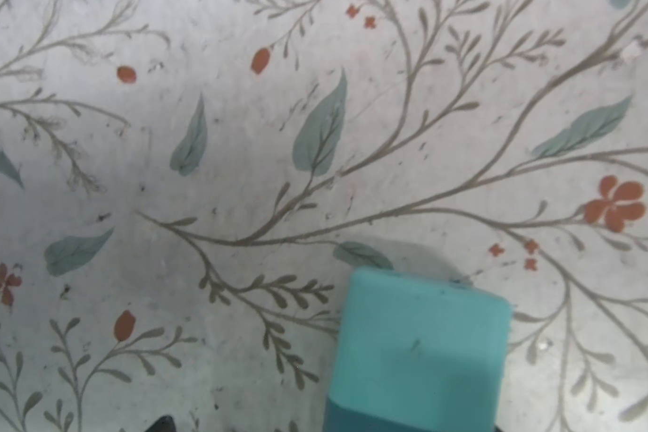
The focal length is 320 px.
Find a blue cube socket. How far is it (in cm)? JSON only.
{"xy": [412, 399], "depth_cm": 7.8}
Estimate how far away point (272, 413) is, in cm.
11.1
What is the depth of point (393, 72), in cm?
9.9
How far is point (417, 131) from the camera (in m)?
0.099
